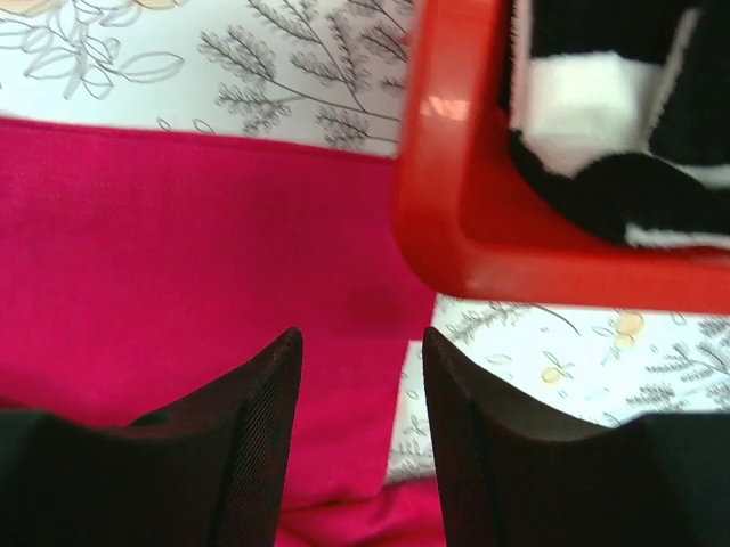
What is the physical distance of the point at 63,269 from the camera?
0.167 m

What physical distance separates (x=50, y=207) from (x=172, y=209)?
0.139 feet

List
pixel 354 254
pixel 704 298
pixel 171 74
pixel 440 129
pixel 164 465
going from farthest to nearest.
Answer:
pixel 354 254 → pixel 171 74 → pixel 704 298 → pixel 440 129 → pixel 164 465

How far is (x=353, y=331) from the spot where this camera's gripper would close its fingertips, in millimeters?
40

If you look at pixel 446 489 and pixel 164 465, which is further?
pixel 446 489

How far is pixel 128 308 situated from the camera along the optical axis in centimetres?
17.6

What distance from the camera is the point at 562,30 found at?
12.4 centimetres

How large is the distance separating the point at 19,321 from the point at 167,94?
0.107m

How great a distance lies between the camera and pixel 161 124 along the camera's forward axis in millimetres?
153

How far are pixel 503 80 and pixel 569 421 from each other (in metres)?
0.109

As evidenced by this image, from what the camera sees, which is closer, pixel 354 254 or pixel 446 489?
pixel 446 489

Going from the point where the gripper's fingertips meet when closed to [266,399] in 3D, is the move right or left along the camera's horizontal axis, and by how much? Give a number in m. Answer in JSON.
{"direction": "left", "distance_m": 0.019}

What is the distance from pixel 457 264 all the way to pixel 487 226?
0.014m

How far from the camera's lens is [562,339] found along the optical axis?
204 mm

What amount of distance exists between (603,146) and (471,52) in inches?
2.71

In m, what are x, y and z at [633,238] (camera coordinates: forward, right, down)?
(0.104, 0.063, -0.009)

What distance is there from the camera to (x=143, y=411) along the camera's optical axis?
193mm

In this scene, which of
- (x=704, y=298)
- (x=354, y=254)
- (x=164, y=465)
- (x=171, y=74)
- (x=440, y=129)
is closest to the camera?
(x=164, y=465)

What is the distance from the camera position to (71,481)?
0.127 ft

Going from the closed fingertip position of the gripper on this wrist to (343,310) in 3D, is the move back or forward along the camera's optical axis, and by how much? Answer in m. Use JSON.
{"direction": "forward", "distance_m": 0.036}

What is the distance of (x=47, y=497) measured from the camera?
3.6cm

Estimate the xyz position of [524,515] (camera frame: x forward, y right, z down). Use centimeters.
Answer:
(5.9, 2.1, 3.1)

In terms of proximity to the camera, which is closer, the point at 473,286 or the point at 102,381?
the point at 473,286

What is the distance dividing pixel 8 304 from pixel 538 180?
7.67 inches

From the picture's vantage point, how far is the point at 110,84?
147mm

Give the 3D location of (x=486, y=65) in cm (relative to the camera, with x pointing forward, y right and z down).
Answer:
(8.4, 2.3, -4.0)

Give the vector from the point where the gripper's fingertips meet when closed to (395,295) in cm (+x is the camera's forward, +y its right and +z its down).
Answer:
(3.6, 1.4, -1.2)
